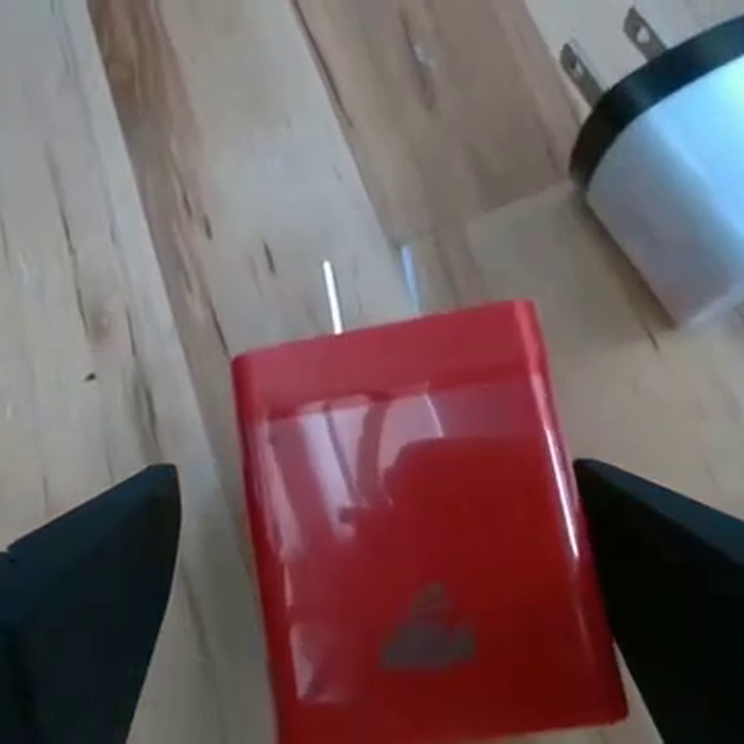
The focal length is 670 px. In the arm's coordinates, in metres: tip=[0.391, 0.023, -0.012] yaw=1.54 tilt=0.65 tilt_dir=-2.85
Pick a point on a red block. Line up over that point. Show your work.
Red block: at (426, 519)
Going straight down, the gripper lands at: (389, 487)
Gap right in the image ≈ 0.008 m
Gap up in the image ≈ -0.006 m
Image right, in the arm's axes = (cos(yaw), sin(yaw)) = (cos(1.54), sin(1.54)) = (0.031, 1.000)
Image up, in the arm's axes = (-sin(yaw), cos(yaw)) = (-1.000, 0.031)
Move = gap right × image right + gap up × image up = 0.008 × (0.031, 1.000) + (-0.006) × (-1.000, 0.031) = (0.006, 0.008) m
Goal = tip + move = (0.391, 0.023) + (0.006, 0.008) = (0.397, 0.031) m
Length of the move = √(0.006² + 0.008²) = 0.010 m
Lined up before moving (within 0.02 m)? 0.010 < 0.02, so yes
